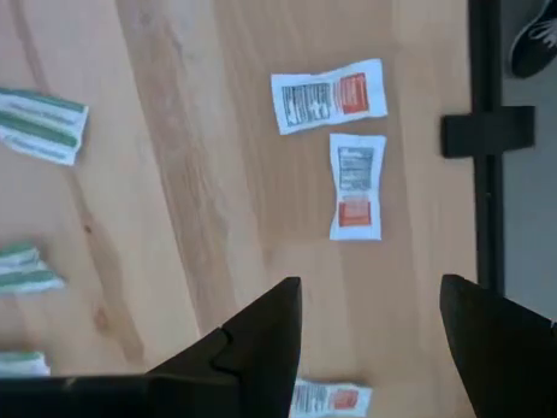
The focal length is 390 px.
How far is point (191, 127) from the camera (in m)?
0.205
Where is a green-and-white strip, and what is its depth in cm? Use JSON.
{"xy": [36, 122], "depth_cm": 19.3}
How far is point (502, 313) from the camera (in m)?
0.078
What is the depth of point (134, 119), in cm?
20.0
